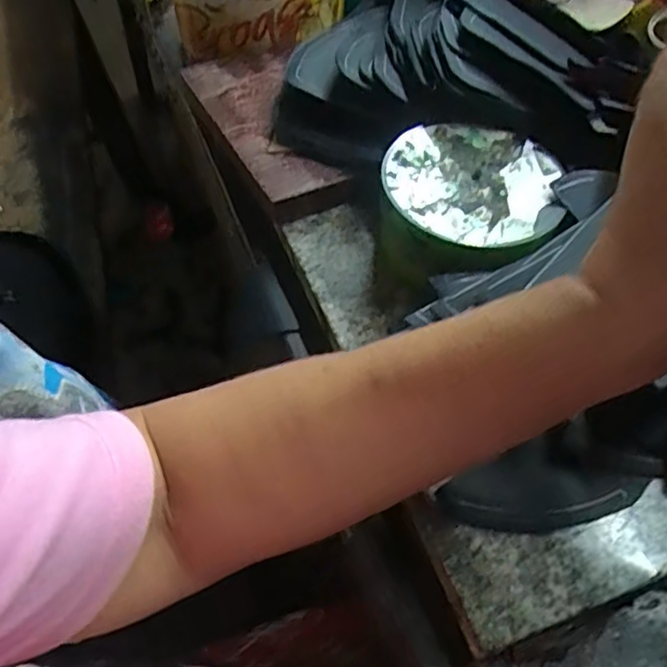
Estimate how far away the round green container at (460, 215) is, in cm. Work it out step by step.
Opposite edges: (379, 210), (566, 211)
Actual span ≈ 10.8 cm
Apparent span = √((566 − 379)² + (211 − 210)²) = 187 px
Focal length ≈ 640 px
Depth = focal length × actual span / apparent span = 640 × 10.8 / 187 = 37.0 cm
